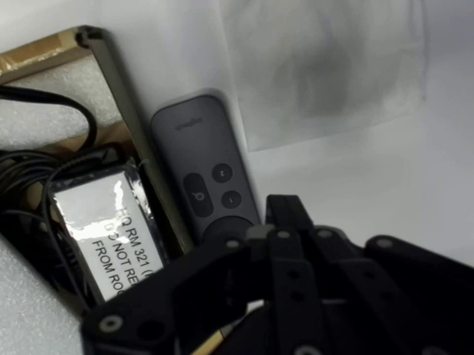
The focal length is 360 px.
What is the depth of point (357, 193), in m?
0.244
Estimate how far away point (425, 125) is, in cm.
22.9
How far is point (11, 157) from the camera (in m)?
0.197
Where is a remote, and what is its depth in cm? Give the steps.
Position in the image: (208, 158)
Edge pixels: (174, 180), (242, 158)
Apparent span = sqrt((242 - 174)^2 + (180 - 158)^2) = 71 px
True span ≈ 4.4 cm
Distance from the camera = focal length * true span / apparent span = 360 * 4.4 / 71 = 22.3 cm
